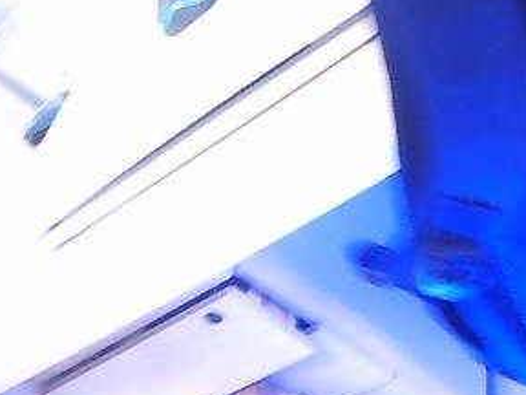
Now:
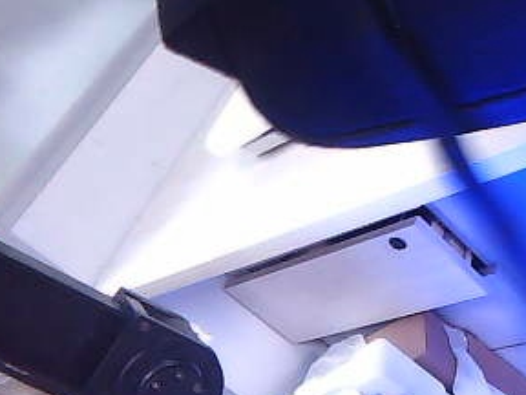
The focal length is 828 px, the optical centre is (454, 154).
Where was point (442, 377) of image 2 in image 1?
out of view
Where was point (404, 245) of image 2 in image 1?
[221, 319]
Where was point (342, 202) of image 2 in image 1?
[139, 285]
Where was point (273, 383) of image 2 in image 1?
out of view
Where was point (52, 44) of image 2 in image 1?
out of view
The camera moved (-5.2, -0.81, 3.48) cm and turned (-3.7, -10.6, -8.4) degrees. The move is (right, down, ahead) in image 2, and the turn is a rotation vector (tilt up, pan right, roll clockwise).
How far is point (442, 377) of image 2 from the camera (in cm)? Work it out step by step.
In image 1: out of view, so can't triangulate
Depth ≈ 109.5 cm
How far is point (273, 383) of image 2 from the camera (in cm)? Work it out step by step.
In image 1: out of view, so can't triangulate
Depth ≈ 124.7 cm
